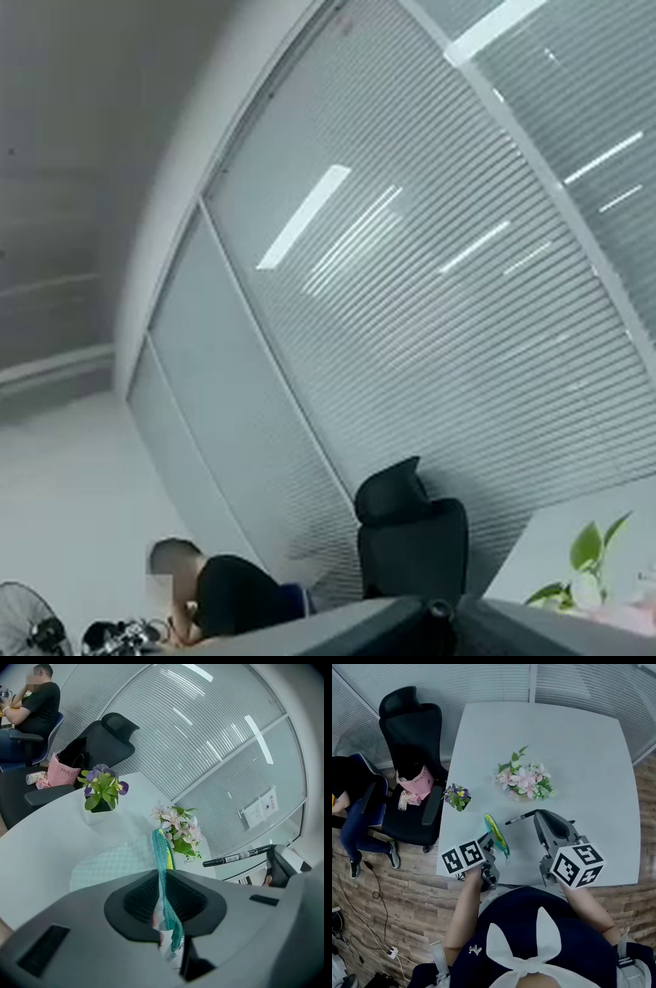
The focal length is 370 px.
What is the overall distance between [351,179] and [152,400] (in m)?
2.229

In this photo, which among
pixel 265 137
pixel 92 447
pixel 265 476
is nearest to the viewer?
pixel 265 137

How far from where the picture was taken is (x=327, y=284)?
3.945 feet

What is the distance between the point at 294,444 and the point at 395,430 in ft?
1.767

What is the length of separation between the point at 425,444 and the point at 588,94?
3.129 feet

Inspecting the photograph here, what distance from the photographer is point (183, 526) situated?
2.783m

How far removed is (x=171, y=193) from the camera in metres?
1.911

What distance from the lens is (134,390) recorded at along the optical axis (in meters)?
2.910

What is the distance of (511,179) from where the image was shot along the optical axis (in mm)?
764

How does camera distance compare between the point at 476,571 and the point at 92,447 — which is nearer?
the point at 476,571

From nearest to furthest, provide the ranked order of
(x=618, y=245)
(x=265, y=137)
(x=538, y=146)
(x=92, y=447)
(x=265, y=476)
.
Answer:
(x=618, y=245) → (x=538, y=146) → (x=265, y=137) → (x=265, y=476) → (x=92, y=447)

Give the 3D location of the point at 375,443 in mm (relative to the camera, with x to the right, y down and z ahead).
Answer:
(142, 356, 1131)

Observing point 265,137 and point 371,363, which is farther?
point 265,137

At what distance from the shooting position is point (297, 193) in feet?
4.142

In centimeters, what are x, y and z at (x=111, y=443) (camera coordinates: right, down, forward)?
(-181.8, 84.9, 296.0)

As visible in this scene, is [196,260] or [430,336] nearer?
[430,336]

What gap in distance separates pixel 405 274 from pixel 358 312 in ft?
0.641

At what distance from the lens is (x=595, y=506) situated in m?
0.581

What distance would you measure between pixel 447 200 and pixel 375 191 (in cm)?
22.5

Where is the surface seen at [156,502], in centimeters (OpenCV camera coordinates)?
(-144.4, 130.8, 281.7)

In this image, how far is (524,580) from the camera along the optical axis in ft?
1.626

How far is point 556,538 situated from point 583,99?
0.927 meters

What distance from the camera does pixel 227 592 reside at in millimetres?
1026
